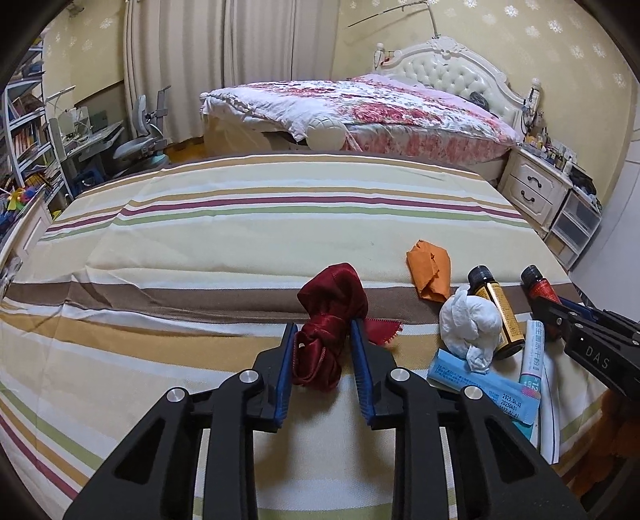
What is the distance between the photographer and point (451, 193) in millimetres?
274

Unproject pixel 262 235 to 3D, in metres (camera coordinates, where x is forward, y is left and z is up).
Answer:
(0.199, 0.051, 0.028)

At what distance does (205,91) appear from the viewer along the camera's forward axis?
183.4cm

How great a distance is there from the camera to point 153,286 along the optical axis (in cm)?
15.4

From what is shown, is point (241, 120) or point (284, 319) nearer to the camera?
point (284, 319)

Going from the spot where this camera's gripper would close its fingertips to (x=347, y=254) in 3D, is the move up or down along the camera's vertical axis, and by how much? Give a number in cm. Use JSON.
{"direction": "up", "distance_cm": 4.6}

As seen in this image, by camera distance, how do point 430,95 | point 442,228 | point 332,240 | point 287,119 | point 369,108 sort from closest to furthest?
point 332,240, point 442,228, point 287,119, point 369,108, point 430,95

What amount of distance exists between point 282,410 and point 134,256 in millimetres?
199

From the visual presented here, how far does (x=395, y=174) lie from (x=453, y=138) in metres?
0.790

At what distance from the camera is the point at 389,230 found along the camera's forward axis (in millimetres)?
211

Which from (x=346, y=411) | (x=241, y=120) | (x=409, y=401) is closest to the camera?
(x=409, y=401)

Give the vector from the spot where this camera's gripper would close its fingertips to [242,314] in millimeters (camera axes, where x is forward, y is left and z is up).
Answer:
(15, 50, 6)

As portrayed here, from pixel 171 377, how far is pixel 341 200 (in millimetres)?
213

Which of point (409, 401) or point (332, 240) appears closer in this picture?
point (409, 401)

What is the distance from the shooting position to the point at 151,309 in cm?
14.0

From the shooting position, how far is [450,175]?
314 millimetres

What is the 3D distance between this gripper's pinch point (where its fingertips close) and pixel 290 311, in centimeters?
2.9

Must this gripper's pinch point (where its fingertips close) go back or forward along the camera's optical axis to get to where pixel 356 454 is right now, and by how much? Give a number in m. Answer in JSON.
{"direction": "back", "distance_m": 0.038}

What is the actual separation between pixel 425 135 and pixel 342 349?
2.770 feet

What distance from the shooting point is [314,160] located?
0.313 meters

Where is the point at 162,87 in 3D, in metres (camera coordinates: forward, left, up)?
(1.522, 1.591, 1.788)

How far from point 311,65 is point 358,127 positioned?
106.15 inches

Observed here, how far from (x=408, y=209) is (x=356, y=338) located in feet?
0.592

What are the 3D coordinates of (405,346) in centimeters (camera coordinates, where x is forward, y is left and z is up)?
(13.5, -4.9, -4.6)

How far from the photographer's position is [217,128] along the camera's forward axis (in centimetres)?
138.5

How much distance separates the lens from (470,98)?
143.5cm

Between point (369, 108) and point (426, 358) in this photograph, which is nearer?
point (426, 358)
